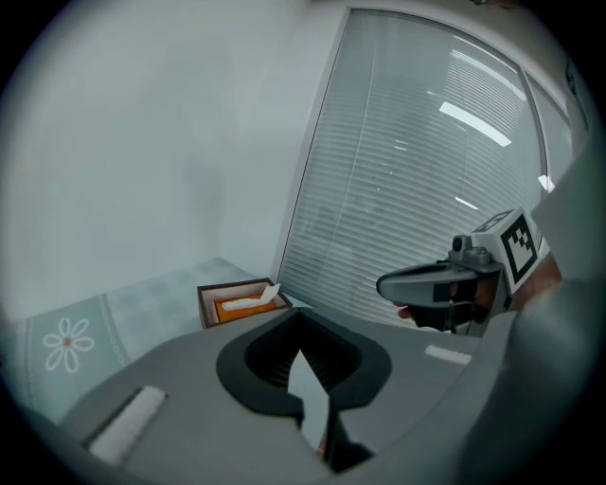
The distance from the camera to the box near column 241, row 304 is 28.4 centimetres.
The spot at column 223, row 293 sits 32.5 centimetres from the camera.
In camera coordinates, the spot at column 398, row 302 has a depth of 12.8 centimetres.
Of the pair the spot at column 355, row 193 and the spot at column 259, row 233, the one farther out is the spot at column 259, row 233.
Comparing the spot at column 240, row 184 with the spot at column 378, row 182, the nearer to the camera is the spot at column 378, row 182.
Seen from the camera, the spot at column 290, row 131 lies at a depth of 44.1 centimetres.
The direct distance between the spot at column 240, row 184 and the box near column 241, row 304 works out to 45.1 centimetres.
